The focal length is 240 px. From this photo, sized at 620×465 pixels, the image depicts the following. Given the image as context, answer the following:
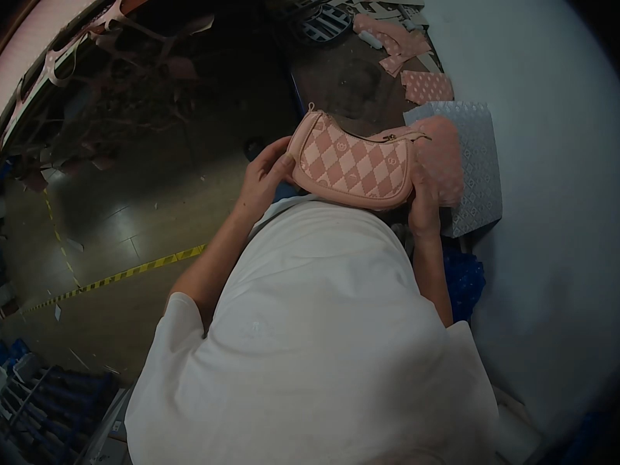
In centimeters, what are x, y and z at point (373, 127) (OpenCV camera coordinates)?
(21.8, -35.8, 73.6)

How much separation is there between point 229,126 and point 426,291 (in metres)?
1.221

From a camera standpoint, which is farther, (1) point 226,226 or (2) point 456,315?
(2) point 456,315

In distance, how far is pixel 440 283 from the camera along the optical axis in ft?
1.170

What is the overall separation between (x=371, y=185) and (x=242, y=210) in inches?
7.75

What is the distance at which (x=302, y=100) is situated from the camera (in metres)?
0.701

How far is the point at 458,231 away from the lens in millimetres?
661

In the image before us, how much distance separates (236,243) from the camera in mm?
357

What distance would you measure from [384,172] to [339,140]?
81 mm

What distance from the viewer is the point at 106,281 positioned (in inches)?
53.91

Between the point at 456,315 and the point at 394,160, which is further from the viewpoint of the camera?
the point at 456,315

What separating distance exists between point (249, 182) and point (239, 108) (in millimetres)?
1049

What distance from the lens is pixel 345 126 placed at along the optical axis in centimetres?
72.4

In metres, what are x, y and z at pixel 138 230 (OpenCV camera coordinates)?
(-1.129, -0.028, 1.279)

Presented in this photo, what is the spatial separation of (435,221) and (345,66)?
614mm

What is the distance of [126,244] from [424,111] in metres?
1.849

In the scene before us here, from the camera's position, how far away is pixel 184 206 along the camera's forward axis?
124.4cm

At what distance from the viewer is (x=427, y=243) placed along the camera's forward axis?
13.82 inches

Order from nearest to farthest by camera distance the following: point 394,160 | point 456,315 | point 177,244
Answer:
point 394,160 < point 456,315 < point 177,244

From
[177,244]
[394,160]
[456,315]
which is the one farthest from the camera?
[177,244]

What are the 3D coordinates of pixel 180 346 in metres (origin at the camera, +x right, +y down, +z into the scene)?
(-0.131, 0.116, 0.196)

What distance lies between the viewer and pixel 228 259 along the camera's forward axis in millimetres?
346

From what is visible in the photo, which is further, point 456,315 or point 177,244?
point 177,244
